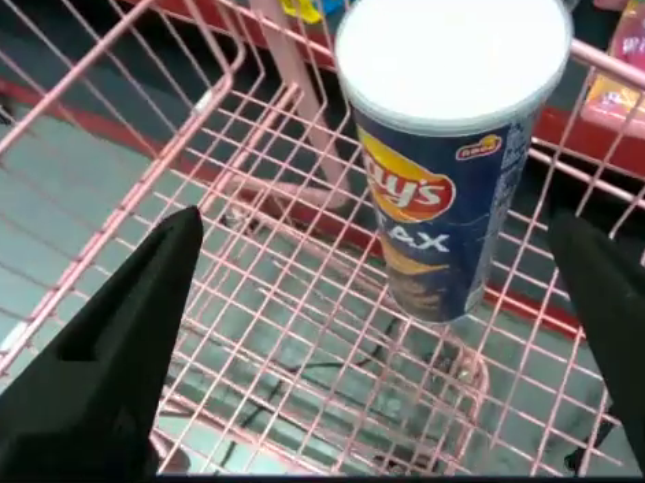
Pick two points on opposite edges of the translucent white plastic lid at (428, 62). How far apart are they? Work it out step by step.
Actual size ≈ 6.3 cm
Opposite edges: (337, 62), (564, 62)
Size in the image = 564 - 337 = 227 px
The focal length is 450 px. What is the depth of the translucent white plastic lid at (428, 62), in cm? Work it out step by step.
Distance from the camera = focal length × actual size / size in the image = 450 × 6.3 / 227 = 12.5 cm
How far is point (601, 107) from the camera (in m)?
0.46
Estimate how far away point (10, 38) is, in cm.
110.1
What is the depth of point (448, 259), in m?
0.20
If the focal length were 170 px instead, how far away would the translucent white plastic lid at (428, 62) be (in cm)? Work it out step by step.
Distance from the camera = focal length × actual size / size in the image = 170 × 6.3 / 227 = 4.7 cm
